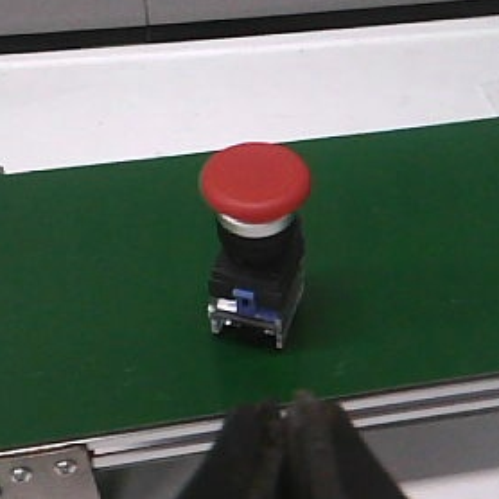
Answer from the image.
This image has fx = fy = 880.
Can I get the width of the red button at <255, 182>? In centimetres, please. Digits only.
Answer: 3.7
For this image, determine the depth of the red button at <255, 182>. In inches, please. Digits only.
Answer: 11.7
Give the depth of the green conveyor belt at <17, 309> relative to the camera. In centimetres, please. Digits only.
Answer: 35.7
